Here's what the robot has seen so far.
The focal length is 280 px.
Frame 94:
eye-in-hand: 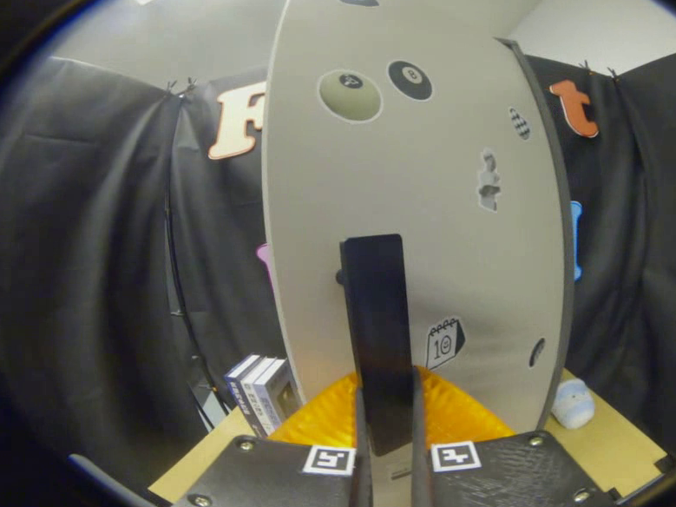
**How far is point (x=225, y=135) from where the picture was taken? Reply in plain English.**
Close to 76.0 centimetres.

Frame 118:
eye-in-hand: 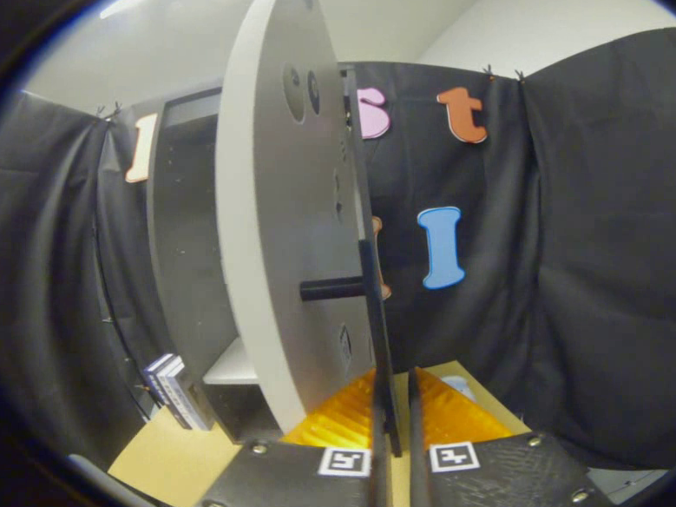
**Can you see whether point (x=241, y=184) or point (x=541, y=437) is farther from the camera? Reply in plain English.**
I think point (x=241, y=184).

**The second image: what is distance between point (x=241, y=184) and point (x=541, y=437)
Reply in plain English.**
Roughly 14.3 centimetres.

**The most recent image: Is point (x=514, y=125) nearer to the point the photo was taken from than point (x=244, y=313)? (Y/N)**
N

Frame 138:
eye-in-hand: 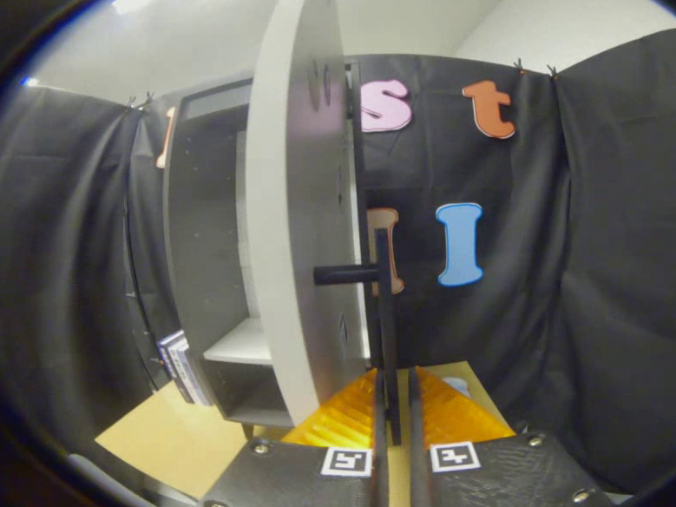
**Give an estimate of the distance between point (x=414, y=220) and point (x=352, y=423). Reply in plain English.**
Best guess: 60.2 centimetres.

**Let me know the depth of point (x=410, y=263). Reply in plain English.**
About 65.6 centimetres.

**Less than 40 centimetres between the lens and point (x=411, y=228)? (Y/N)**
N

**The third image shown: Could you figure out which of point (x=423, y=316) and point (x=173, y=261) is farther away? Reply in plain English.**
Point (x=423, y=316).

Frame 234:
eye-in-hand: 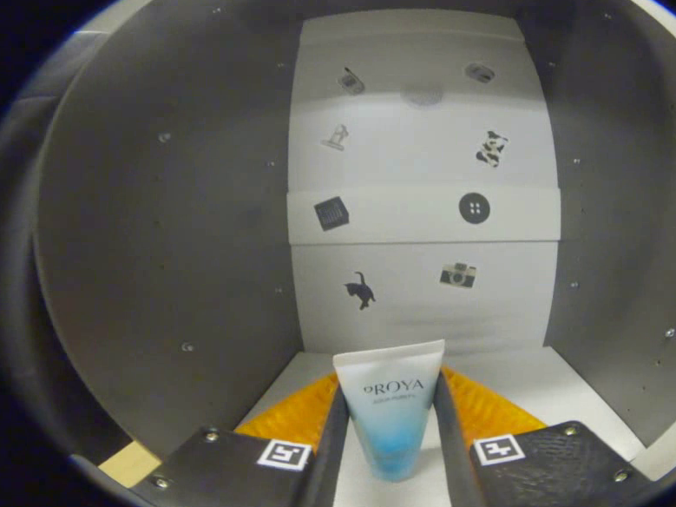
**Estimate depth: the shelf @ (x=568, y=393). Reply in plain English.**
I'd say 17.5 centimetres.

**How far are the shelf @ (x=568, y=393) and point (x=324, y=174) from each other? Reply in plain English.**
The distance is about 40.1 centimetres.

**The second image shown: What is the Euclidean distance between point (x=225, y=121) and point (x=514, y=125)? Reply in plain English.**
Roughly 107.5 centimetres in a straight line.

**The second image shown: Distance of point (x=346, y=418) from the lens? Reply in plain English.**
Depth: 9.4 centimetres.

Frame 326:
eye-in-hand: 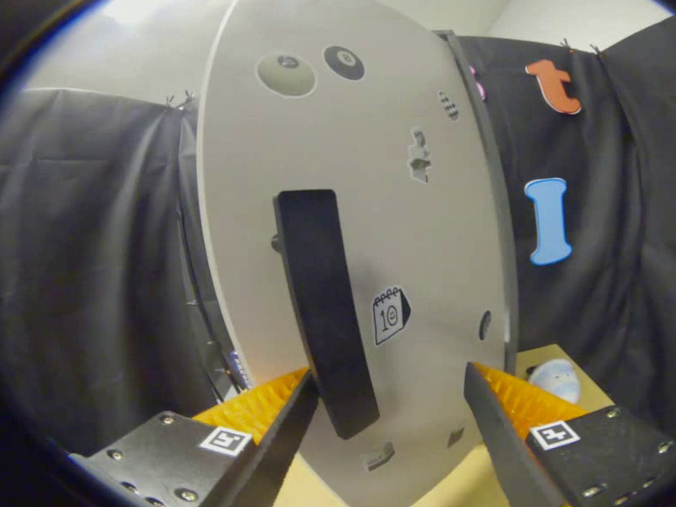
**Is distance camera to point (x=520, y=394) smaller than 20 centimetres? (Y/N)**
Y

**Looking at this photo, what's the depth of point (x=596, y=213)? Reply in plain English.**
61.2 centimetres or so.

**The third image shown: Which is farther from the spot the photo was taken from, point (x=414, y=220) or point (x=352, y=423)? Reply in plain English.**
Probably point (x=414, y=220).

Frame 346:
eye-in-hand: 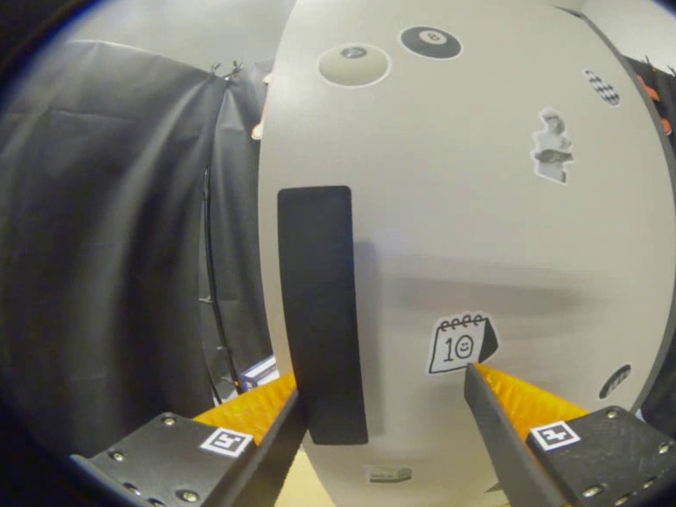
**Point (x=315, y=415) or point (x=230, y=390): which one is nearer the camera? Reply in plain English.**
Pretty sure it's point (x=315, y=415).

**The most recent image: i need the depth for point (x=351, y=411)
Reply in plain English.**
Around 11.3 centimetres.

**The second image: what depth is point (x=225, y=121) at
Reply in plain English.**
9.9 centimetres from the camera.

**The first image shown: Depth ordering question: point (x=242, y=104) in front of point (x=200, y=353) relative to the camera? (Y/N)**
Y

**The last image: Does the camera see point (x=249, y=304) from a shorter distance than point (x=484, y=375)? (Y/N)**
N

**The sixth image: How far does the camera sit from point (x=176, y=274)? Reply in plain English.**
Point (x=176, y=274) sits about 74.3 centimetres away.

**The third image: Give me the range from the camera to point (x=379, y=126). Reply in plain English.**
Close to 60.9 centimetres.

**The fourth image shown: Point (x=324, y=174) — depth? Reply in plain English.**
Around 34.8 centimetres.

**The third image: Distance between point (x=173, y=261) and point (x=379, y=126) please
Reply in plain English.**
My estimate is 54.4 centimetres.

